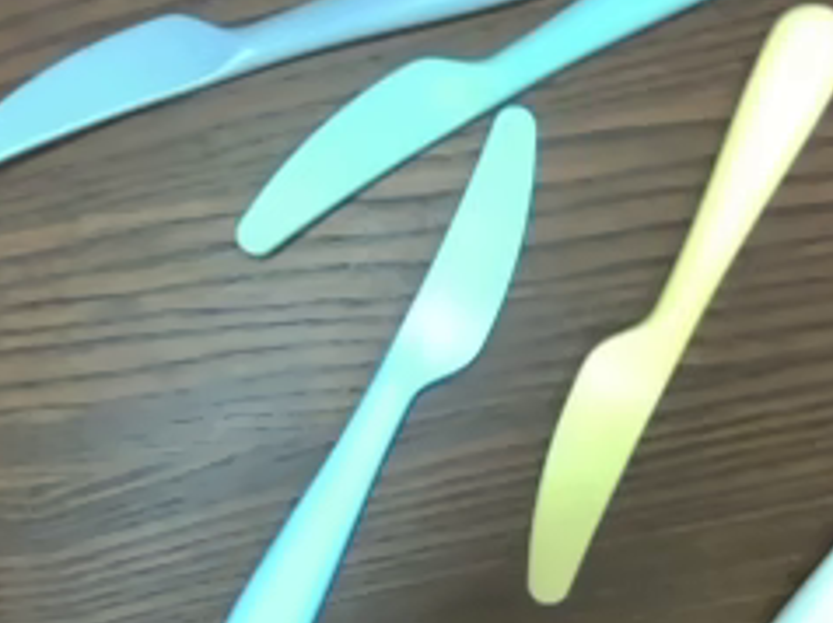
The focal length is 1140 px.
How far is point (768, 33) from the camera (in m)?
0.304
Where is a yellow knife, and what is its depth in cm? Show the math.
Location: (806, 50)
Opposite edges: (529, 566), (824, 9)
Span in the image = √((824 - 529)² + (566 - 9)²) = 630 px
Real span ≈ 16.7 cm
Depth = focal length × real span / span in the image = 1140 × 16.7 / 630 = 30.2 cm
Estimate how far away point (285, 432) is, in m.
0.320
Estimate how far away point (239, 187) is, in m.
0.318
